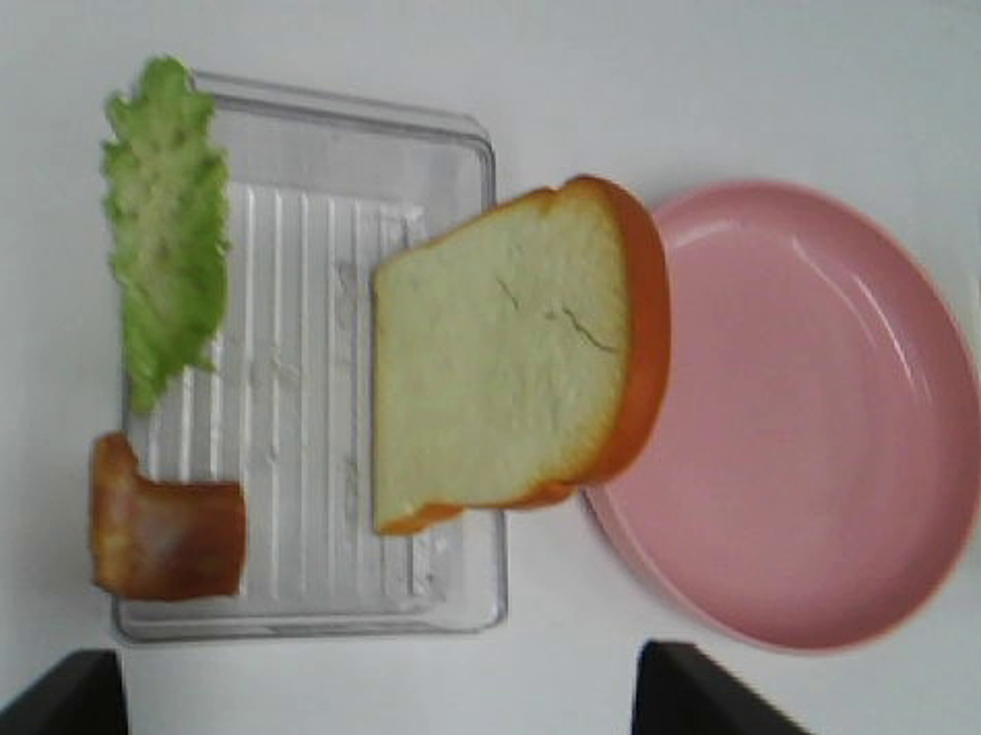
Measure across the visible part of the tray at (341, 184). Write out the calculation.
Actual span ≈ 21.9 cm
Edges: (309, 91), (309, 634)
Span in the image = 634 - 91 = 543 px
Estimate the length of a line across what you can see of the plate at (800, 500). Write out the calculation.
Actual span ≈ 20.0 cm
Edges: (749, 639), (854, 214)
Span in the image = √((854 - 749)² + (639 - 214)²) = 438 px
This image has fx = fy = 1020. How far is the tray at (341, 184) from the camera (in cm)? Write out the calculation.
Depth = focal length × actual span / span in the image = 1020 × 21.9 / 543 = 41.1 cm
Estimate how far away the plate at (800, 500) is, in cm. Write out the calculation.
Depth = focal length × actual span / span in the image = 1020 × 20.0 / 438 = 46.6 cm
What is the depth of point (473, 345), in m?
0.342
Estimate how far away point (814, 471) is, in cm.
46.3
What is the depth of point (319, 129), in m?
0.367
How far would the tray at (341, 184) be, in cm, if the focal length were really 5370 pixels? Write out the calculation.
Depth = focal length × actual span / span in the image = 5370 × 21.9 / 543 = 216.6 cm
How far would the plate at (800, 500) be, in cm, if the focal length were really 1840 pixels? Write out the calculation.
Depth = focal length × actual span / span in the image = 1840 × 20.0 / 438 = 84.0 cm
